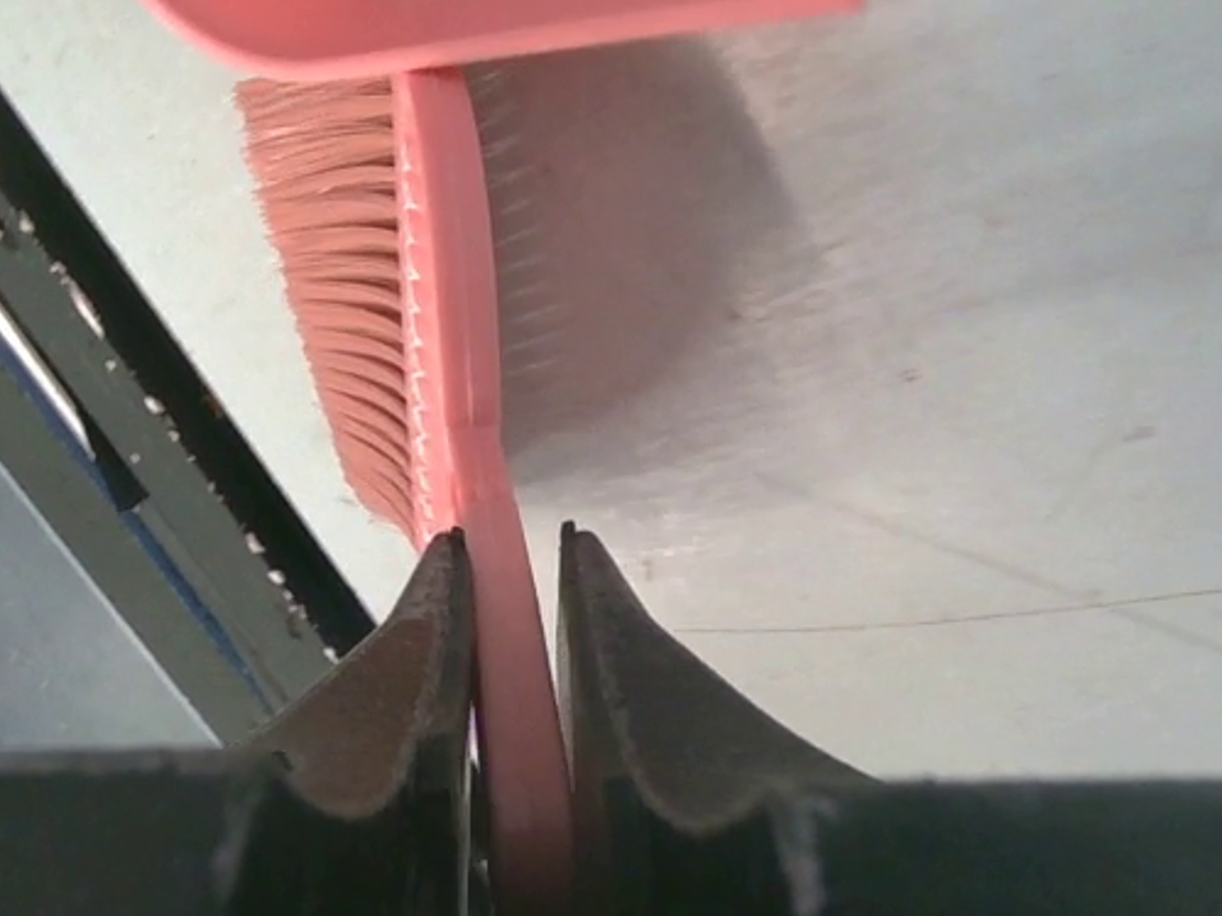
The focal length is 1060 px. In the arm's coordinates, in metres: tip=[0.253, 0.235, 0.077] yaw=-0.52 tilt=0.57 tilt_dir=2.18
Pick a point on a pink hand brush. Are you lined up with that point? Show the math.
Pink hand brush: at (363, 155)
Where the gripper would land: (714, 318)
Gap right in the picture ≈ -0.072 m
Gap up in the picture ≈ 0.021 m
Picture right, in the arm's axes = (cos(yaw), sin(yaw)) = (cos(-0.52), sin(-0.52)) = (0.868, -0.497)
Picture up, in the arm's axes = (-sin(yaw), cos(yaw)) = (0.497, 0.868)
Move = gap right · picture right + gap up · picture up = -0.072 · (0.868, -0.497) + 0.021 · (0.497, 0.868) = (-0.052, 0.054) m
Target = tip + move = (0.253, 0.235) + (-0.052, 0.054) = (0.201, 0.289) m
Distance to move = √((-0.052)² + 0.054²) = 0.075 m
Lined up (within 0.02 m)? 0.075 ≥ 0.02, so no
